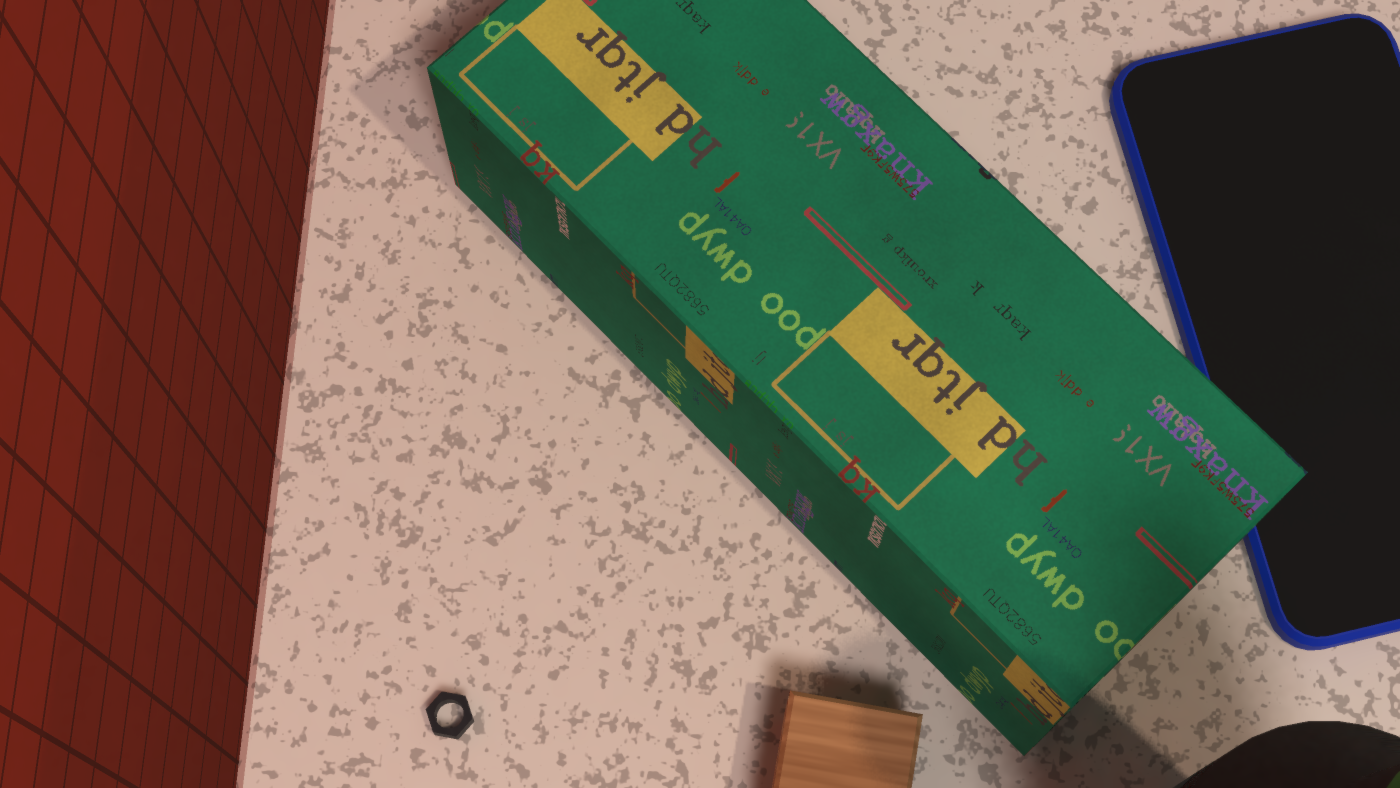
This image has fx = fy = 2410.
The phone at column 1290, row 287 appears at a camera distance of 22.9 in.
The box at column 863, row 329 sits 20.2 in from the camera.
The spot at column 899, row 724 lies at roughly 20.9 in from the camera.
The direct distance between the nut at column 442, row 701 and the phone at column 1290, row 287 works out to 8.9 in.
Straight-line distance, the spot at column 438, row 94 to the box at column 863, row 329: 4.4 in.
